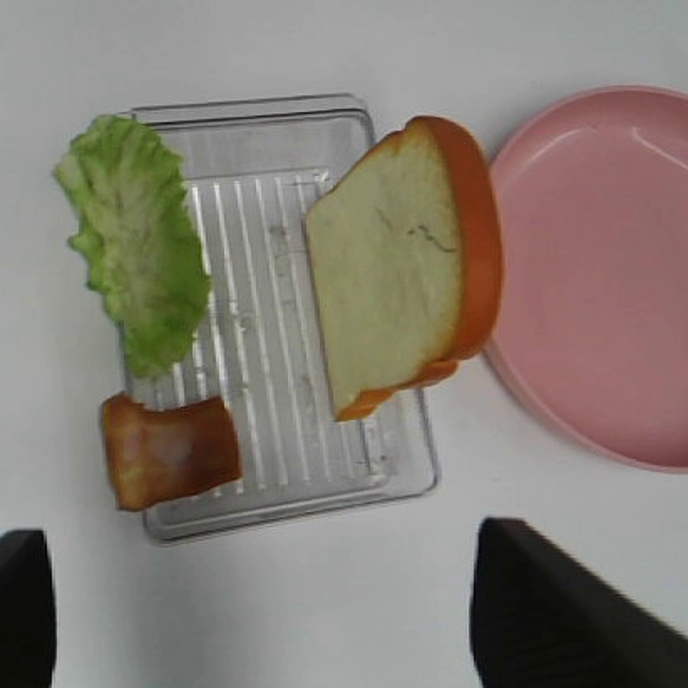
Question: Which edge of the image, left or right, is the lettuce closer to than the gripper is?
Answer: left

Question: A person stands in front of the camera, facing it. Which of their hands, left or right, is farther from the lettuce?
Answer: left

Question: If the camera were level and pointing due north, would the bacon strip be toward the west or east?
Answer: west

